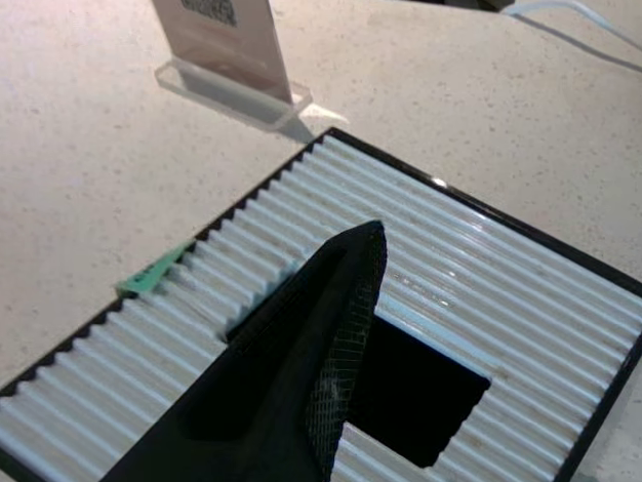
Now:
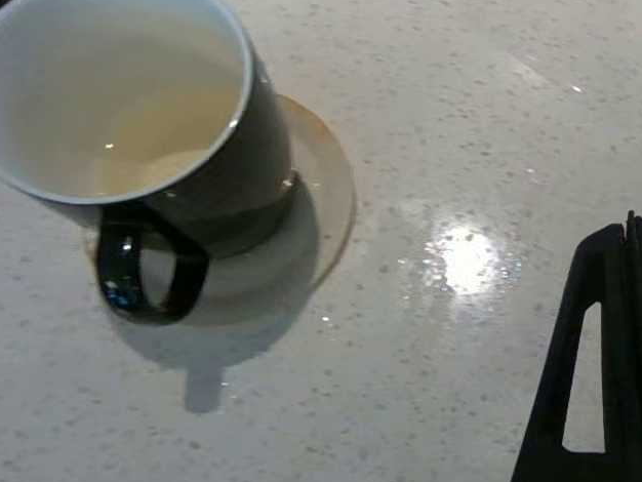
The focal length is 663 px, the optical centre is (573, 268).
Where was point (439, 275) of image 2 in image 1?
hidden
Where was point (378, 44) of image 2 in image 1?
[45, 210]
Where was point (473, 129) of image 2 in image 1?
[122, 268]
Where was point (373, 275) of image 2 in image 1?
out of view
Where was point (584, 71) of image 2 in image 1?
hidden
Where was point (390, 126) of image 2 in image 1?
[39, 275]
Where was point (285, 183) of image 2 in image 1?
out of view
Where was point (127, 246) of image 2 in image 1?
out of view
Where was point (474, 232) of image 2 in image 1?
hidden
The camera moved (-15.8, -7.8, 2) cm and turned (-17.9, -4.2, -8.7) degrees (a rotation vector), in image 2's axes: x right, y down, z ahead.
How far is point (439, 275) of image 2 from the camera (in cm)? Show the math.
Same point in image 1: hidden, so can't triangulate
Estimated depth ~ 30.7 cm
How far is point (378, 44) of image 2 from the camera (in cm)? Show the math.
Same point in image 1: (45, 210)
Lens distortion: too large to triangulate
Estimated depth ~ 34.0 cm
